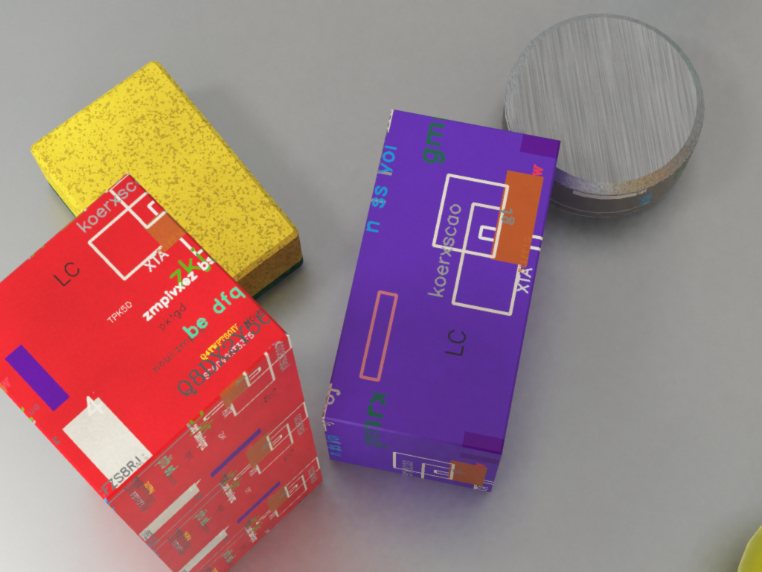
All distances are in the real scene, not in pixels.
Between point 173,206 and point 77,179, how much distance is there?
0.140 ft

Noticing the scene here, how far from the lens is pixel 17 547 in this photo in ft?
2.141

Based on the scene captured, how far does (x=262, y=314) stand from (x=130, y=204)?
0.052 metres

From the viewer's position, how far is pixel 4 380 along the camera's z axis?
1.480 ft

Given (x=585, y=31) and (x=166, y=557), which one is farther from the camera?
(x=585, y=31)

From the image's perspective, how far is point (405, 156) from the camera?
0.624 meters

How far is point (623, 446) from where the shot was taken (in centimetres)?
66.3

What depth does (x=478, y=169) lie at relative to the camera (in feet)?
2.039

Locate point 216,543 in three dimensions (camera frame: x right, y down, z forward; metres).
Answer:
(-0.061, 0.096, 0.592)

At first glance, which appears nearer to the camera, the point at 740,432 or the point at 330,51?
the point at 740,432

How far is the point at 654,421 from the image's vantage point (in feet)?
2.185

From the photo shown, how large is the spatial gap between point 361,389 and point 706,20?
0.259 m

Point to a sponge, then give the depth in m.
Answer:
(174, 173), 0.661 m

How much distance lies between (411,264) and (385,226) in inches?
0.73

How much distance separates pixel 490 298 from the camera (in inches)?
23.82

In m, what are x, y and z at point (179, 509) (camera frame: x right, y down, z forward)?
(-0.065, 0.072, 0.510)

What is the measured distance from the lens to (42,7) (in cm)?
73.0

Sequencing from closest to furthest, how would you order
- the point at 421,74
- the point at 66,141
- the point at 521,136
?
the point at 521,136 → the point at 66,141 → the point at 421,74
